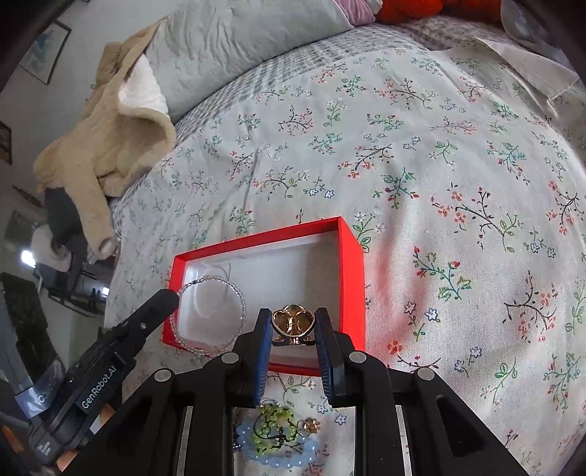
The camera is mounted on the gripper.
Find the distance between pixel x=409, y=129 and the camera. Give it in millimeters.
Looks like 201mm.
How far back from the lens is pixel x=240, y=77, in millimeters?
472mm.
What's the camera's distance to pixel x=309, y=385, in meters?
Roughly 0.16m.
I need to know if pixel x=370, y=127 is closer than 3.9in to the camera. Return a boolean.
False
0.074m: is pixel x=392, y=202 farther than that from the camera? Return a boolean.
True
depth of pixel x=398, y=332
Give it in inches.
Pixel x=398, y=332 sits about 6in away.
